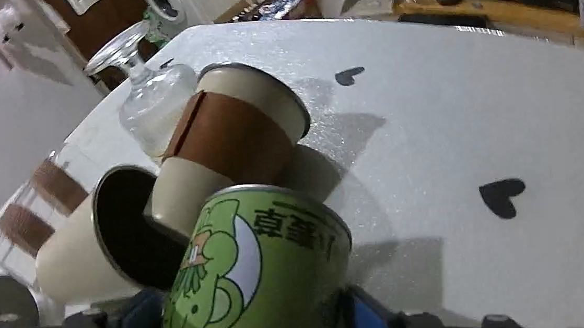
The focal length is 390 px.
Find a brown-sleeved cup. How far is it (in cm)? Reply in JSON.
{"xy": [240, 129], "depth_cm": 21.2}
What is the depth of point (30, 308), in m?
0.280
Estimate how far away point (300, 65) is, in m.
0.335
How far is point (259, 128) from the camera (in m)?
0.216
